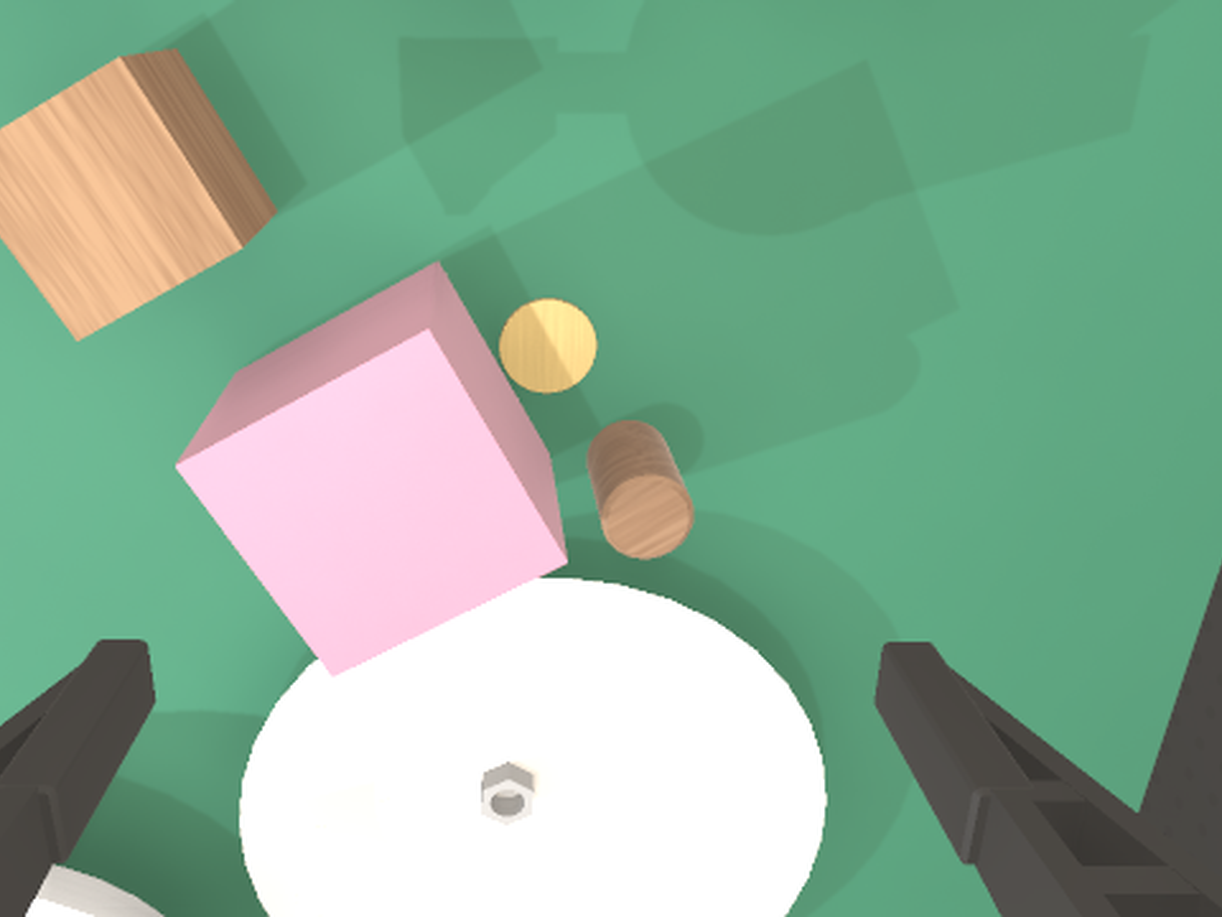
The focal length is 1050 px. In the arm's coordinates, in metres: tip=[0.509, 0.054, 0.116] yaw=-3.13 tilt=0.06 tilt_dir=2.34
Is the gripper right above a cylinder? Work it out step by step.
Cylinder: at (637, 490)
Spot straight below the gripper: (492, 295)
Offset right in the image ≈ 0.035 m
Offset up in the image ≈ -0.038 m
Image right, in the arm's axes = (cos(yaw), sin(yaw)) = (cos(-3.13), sin(-3.13)) = (-1.000, -0.012)
Image up, in the arm's axes = (-sin(yaw), cos(yaw)) = (0.012, -1.000)
Move = offset right * image right + offset up * image up = 0.035 * (-1.000, -0.012) + (-0.038) * (0.012, -1.000) = (-0.035, 0.038) m
New position = tip + move = (0.509, 0.054) + (-0.035, 0.038) = (0.474, 0.092) m
Length of the move = sqrt((-0.035)^2 + 0.038^2) = 0.052 m
Lined up (within 0.02 m)? 0.052 >= 0.02, so no
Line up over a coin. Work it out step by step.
Coin: at (548, 345)
Spot straight below the gripper: (492, 295)
Offset right in the image ≈ 0.015 m
Offset up in the image ≈ -0.013 m
Image right, in the arm's axes = (cos(yaw), sin(yaw)) = (cos(-3.13), sin(-3.13)) = (-1.000, -0.012)
Image up, in the arm's axes = (-sin(yaw), cos(yaw)) = (0.012, -1.000)
Move = offset right * image right + offset up * image up = 0.015 * (-1.000, -0.012) + (-0.013) * (0.012, -1.000) = (-0.015, 0.013) m
New position = tip + move = (0.509, 0.054) + (-0.015, 0.013) = (0.494, 0.067) m
Length of the move = sqrt((-0.015)^2 + 0.013^2) = 0.01985 m
Lined up already (within 0.02 m)? 0.01985 < 0.02, so yes
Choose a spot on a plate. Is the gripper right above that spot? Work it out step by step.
Plate: at (602, 739)
Spot straight below the gripper: (492, 295)
Offset right in the image ≈ 0.034 m
Offset up in the image ≈ -0.141 m
Image right, in the arm's axes = (cos(yaw), sin(yaw)) = (cos(-3.13), sin(-3.13)) = (-1.000, -0.012)
Image up, in the arm's axes = (-sin(yaw), cos(yaw)) = (0.012, -1.000)
Move = offset right * image right + offset up * image up = 0.034 * (-1.000, -0.012) + (-0.141) * (0.012, -1.000) = (-0.036, 0.141) m
New position = tip + move = (0.509, 0.054) + (-0.036, 0.141) = (0.473, 0.195) m
Length of the move = sqrt((-0.036)^2 + 0.141^2) = 0.146 m
Lined up (within 0.02 m)? 0.146 >= 0.02, so no
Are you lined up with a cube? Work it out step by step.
Cube: at (380, 475)
Spot straight below the gripper: (492, 295)
Offset right in the image ≈ -0.025 m
Offset up in the image ≈ -0.024 m
Image right, in the arm's axes = (cos(yaw), sin(yaw)) = (cos(-3.13), sin(-3.13)) = (-1.000, -0.012)
Image up, in the arm's axes = (-sin(yaw), cos(yaw)) = (0.012, -1.000)
Move = offset right * image right + offset up * image up = -0.025 * (-1.000, -0.012) + (-0.024) * (0.012, -1.000) = (0.025, 0.024) m
New position = tip + move = (0.509, 0.054) + (0.025, 0.024) = (0.534, 0.078) m
Length of the move = sqrt(0.025^2 + 0.024^2) = 0.035 m
Lined up (within 0.02 m)? 0.035 >= 0.02, so no
